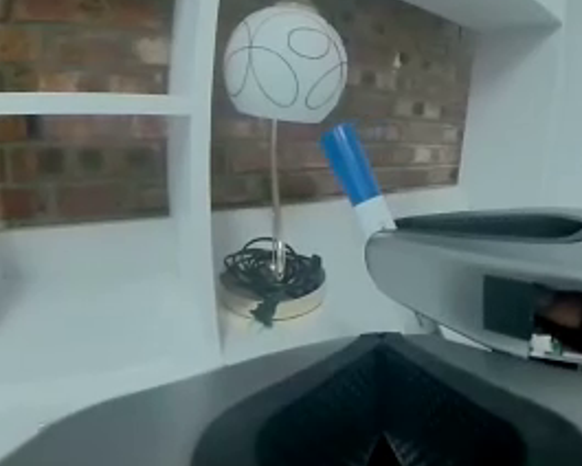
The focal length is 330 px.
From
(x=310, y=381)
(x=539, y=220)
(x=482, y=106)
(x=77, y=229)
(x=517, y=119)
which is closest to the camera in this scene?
(x=310, y=381)

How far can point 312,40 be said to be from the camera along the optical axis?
27.7 centimetres

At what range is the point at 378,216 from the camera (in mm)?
145

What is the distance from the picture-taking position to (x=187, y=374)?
32.7 centimetres

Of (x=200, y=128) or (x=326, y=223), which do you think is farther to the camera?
(x=326, y=223)

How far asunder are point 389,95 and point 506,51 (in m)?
0.312

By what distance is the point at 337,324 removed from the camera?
414 mm

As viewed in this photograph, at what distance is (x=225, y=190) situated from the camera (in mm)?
620

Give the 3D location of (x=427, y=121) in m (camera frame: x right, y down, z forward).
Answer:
(0.346, -0.283, 0.772)

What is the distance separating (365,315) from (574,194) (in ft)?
1.774

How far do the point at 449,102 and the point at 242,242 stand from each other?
0.657 metres

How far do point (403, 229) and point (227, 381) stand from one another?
3.78 inches

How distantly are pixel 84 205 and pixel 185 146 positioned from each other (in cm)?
33.1

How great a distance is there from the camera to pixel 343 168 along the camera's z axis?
15.0 centimetres

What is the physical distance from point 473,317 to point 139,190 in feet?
1.839

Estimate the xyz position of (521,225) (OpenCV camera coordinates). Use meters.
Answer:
(0.103, 0.000, 0.128)

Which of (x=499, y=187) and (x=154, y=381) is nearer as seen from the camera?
(x=154, y=381)

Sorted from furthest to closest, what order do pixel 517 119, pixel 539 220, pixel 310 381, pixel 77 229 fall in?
pixel 517 119, pixel 77 229, pixel 539 220, pixel 310 381

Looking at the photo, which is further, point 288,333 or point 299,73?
point 288,333

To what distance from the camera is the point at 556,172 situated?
22.35 inches

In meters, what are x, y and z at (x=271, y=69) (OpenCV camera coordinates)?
(-0.023, -0.147, 0.282)

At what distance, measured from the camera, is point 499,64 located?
62.2 cm

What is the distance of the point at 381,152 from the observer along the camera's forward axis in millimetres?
742
